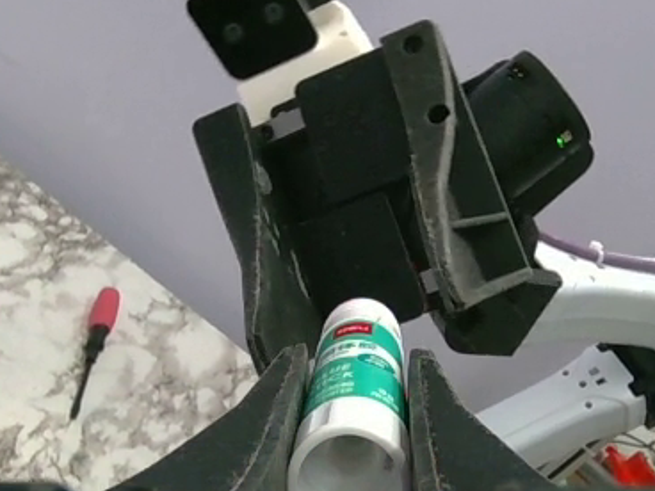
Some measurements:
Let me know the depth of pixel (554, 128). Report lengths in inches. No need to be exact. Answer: 13 inches
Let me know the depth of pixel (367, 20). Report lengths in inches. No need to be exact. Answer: 28 inches
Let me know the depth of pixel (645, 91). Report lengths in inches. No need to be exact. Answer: 28 inches
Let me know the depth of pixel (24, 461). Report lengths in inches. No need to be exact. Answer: 20 inches
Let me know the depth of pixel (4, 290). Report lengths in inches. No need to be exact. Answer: 25 inches
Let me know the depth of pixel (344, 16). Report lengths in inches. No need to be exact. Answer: 11 inches
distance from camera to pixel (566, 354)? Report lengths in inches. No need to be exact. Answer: 33 inches
